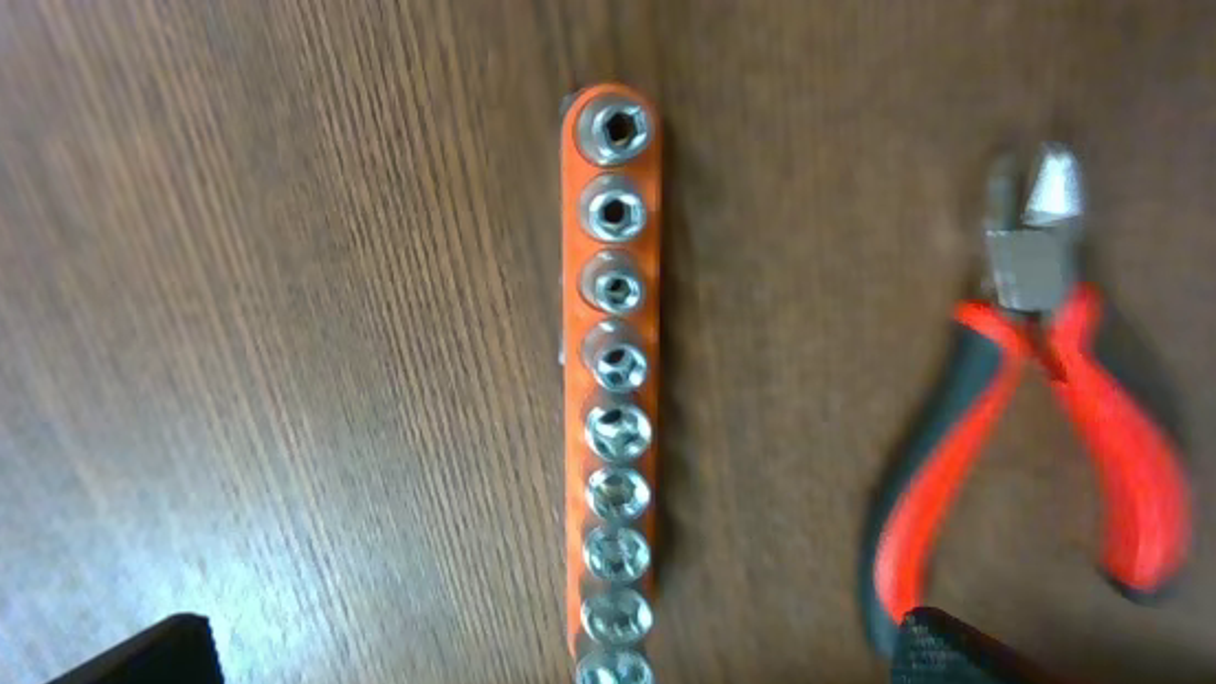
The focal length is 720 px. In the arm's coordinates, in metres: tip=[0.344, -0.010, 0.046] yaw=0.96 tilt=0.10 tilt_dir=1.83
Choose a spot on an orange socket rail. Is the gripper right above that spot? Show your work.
Orange socket rail: pixel (610, 150)
Spot straight below the gripper: (538, 444)
Gap right in the image ≈ 0.011 m
Gap up in the image ≈ 0.060 m
Image right, in the arm's axes = (cos(yaw), sin(yaw)) = (cos(0.96), sin(0.96)) = (0.574, 0.819)
Image up, in the arm's axes = (-sin(yaw), cos(yaw)) = (-0.819, 0.574)
Move = gap right × image right + gap up × image up = 0.011 × (0.574, 0.819) + 0.060 × (-0.819, 0.574) = (-0.043, 0.043) m
New position = tip + move = (0.344, -0.010) + (-0.043, 0.043) = (0.301, 0.033) m
Distance to move = √((-0.043)² + 0.043²) = 0.061 m
Lined up (within 0.02 m)? 0.061 ≥ 0.02, so no
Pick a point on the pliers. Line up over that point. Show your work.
Pliers: pixel (1038, 320)
Spot straight below the gripper: (538, 444)
Gap right in the image ≈ 0.099 m
Gap up in the image ≈ 0.029 m
Image right, in the arm's axes = (cos(yaw), sin(yaw)) = (cos(0.96), sin(0.96)) = (0.574, 0.819)
Image up, in the arm's axes = (-sin(yaw), cos(yaw)) = (-0.819, 0.574)
Move = gap right × image right + gap up × image up = 0.099 × (0.574, 0.819) + 0.029 × (-0.819, 0.574) = (0.033, 0.098) m
New position = tip + move = (0.344, -0.010) + (0.033, 0.098) = (0.377, 0.088) m
Distance to move = √(0.033² + 0.098²) = 0.103 m
Already lined up (within 0.02 m)? 0.103 ≥ 0.02, so no
